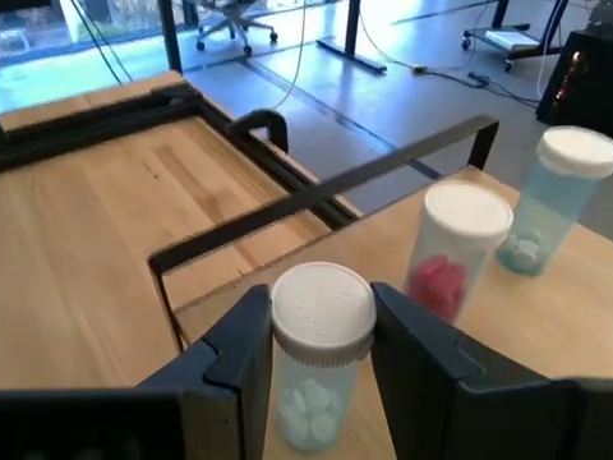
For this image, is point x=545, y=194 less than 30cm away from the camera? Yes.
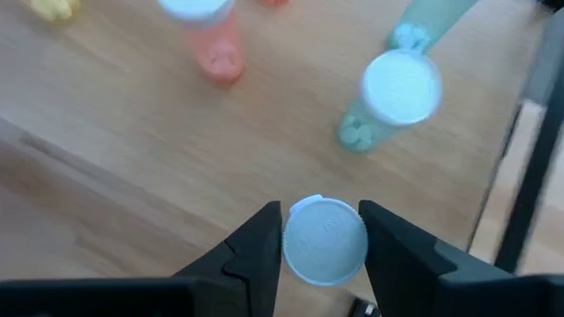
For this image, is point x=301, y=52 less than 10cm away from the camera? No.
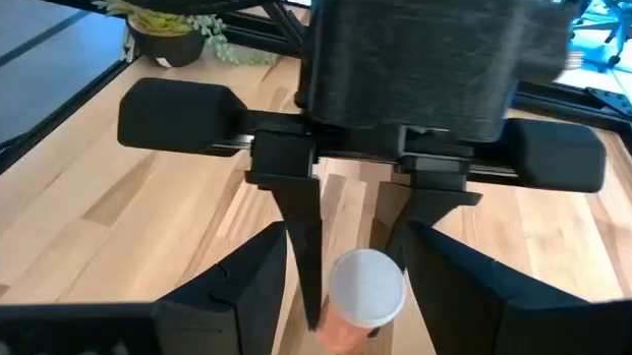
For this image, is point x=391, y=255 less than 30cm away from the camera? Yes.
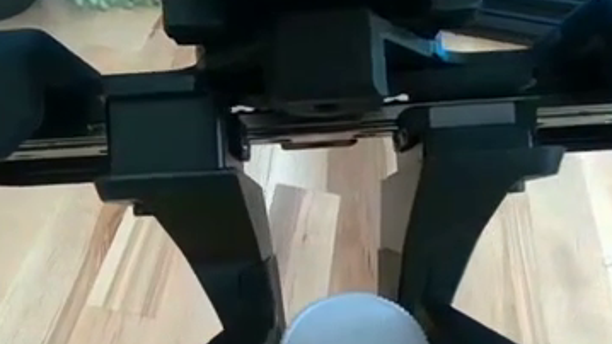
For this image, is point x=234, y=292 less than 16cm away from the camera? Yes.
